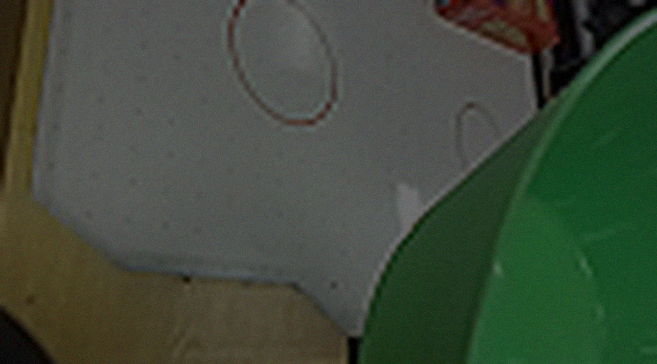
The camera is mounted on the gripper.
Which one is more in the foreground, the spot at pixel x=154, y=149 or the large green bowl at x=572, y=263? large green bowl at x=572, y=263
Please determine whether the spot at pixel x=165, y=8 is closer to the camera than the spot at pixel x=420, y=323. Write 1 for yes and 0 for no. 0
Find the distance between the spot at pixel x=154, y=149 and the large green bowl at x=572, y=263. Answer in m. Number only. 0.253
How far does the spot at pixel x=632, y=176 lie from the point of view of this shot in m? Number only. 0.183
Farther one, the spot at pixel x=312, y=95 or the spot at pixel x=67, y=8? spot at pixel x=312, y=95
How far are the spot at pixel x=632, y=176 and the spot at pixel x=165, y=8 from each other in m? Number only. 0.309
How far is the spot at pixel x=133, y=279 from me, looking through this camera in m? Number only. 0.277
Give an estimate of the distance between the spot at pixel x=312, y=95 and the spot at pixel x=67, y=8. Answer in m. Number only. 0.208
